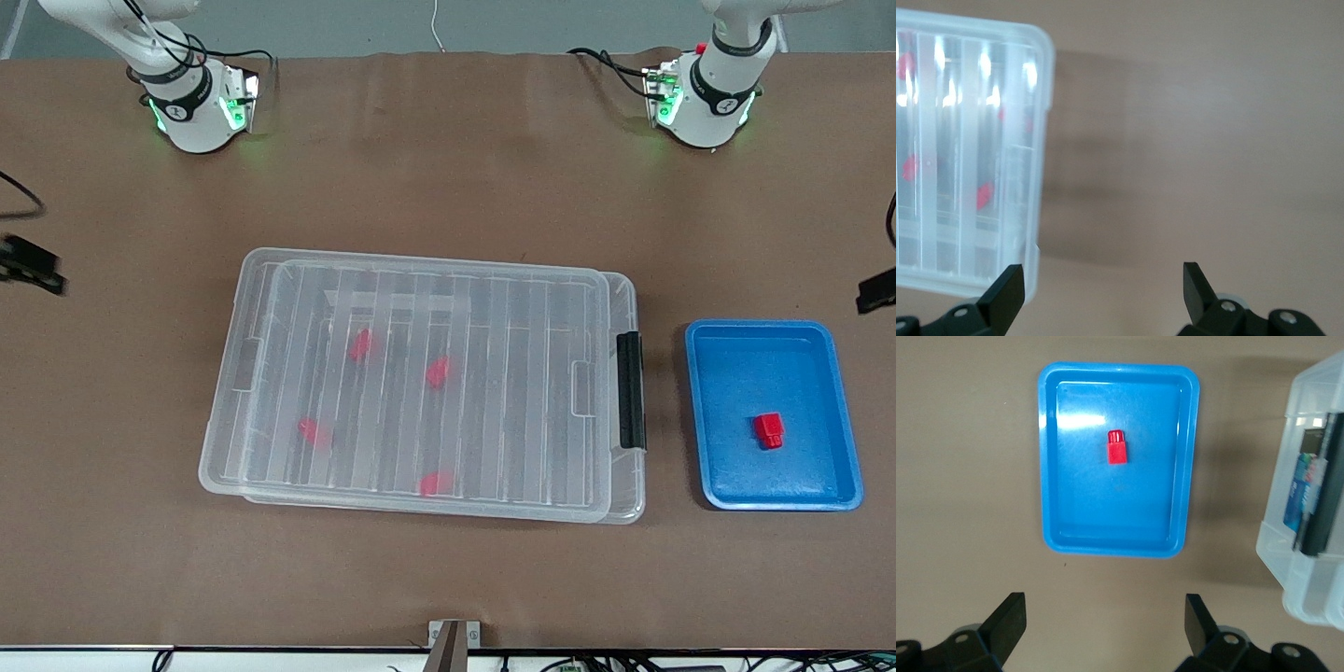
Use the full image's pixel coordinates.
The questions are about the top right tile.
Is the box at (1040, 140) located on the left relative to the gripper in this image?
Options: Yes | No
Yes
Tell me whether the jaws would still fall short of the box at (1040, 140) once pushed 460mm along their axis.
Options: Yes | No
No
